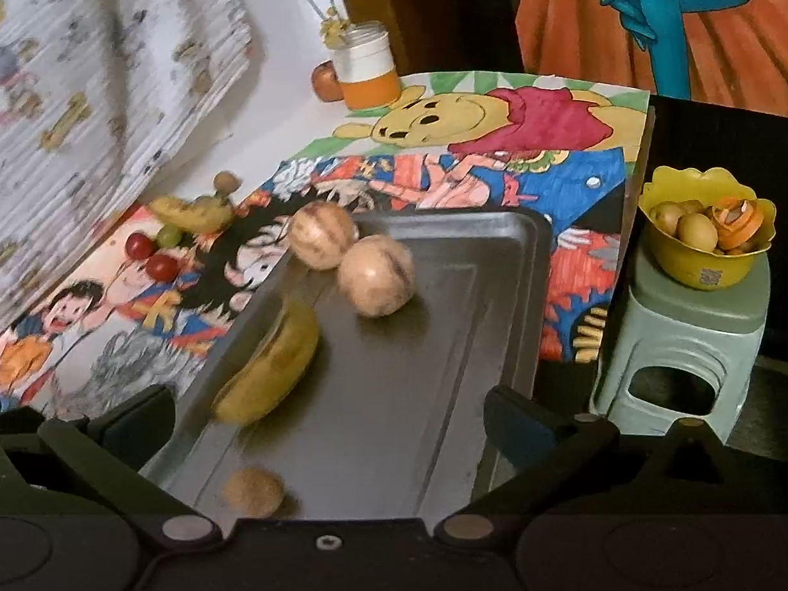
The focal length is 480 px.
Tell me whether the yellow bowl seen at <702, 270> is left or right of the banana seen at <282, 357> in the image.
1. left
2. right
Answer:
2
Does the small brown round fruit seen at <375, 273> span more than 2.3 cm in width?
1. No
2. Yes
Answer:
2
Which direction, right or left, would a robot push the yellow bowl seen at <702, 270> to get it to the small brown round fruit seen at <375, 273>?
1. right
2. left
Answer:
2
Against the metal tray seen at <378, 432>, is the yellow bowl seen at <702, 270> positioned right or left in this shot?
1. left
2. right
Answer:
2
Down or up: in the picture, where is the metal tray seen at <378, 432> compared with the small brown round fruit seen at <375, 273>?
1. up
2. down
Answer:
2
